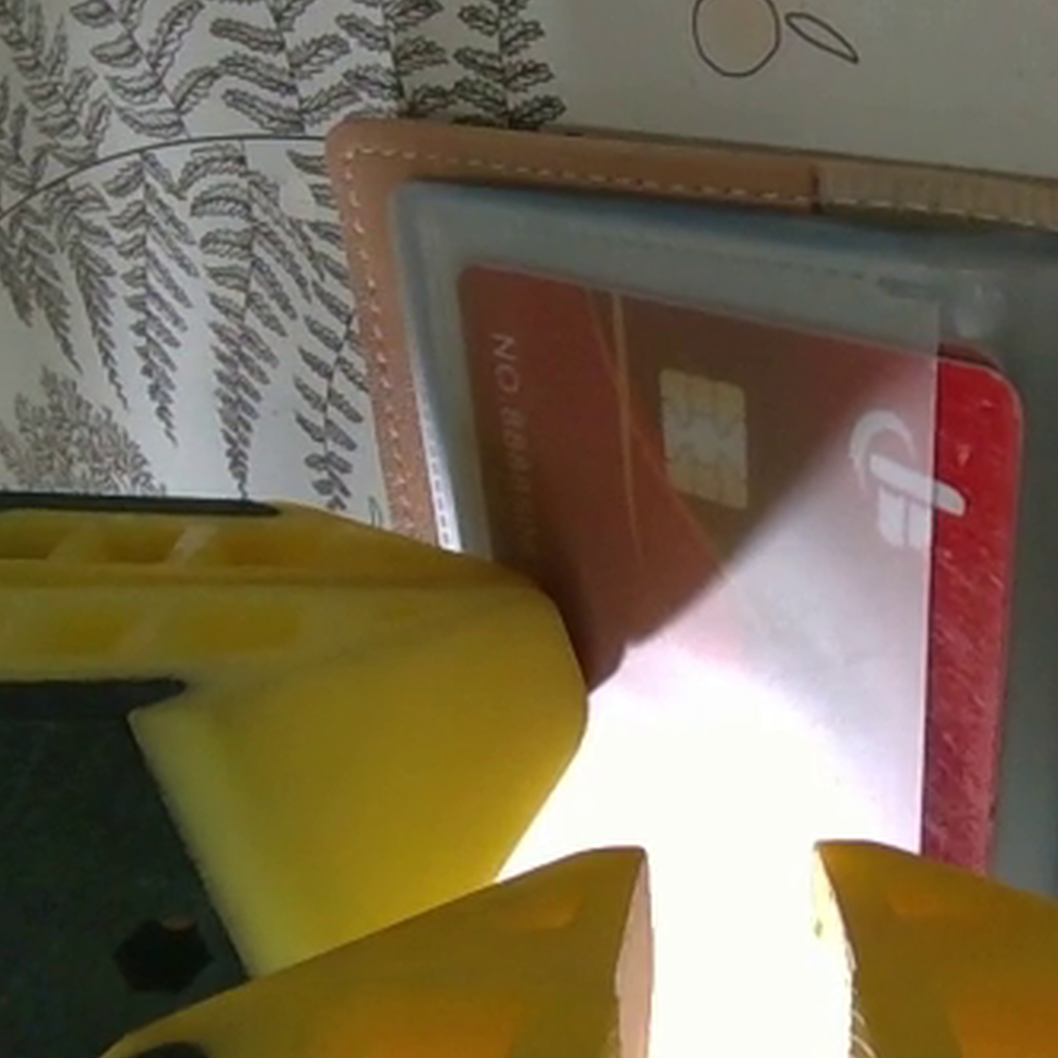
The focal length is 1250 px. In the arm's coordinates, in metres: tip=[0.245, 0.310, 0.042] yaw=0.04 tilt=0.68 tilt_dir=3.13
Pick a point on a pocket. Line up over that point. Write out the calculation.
Pocket: at (745, 500)
Going straight down, the gripper lands at: (847, 794)
Offset right in the image ≈ -0.010 m
Offset up in the image ≈ 0.025 m
Image right, in the arm's axes = (cos(yaw), sin(yaw)) = (cos(0.04), sin(0.04)) = (0.999, 0.040)
Image up, in the arm's axes = (-sin(yaw), cos(yaw)) = (-0.040, 0.999)
Move = offset right × image right + offset up × image up = -0.010 × (0.999, 0.040) + 0.025 × (-0.040, 0.999) = (-0.011, 0.025) m
New position = tip + move = (0.245, 0.310) + (-0.011, 0.025) = (0.234, 0.335) m
Length of the move = √((-0.011)² + 0.025²) = 0.027 m
Lined up to begin with (within 0.02 m)? 0.027 ≥ 0.02, so no
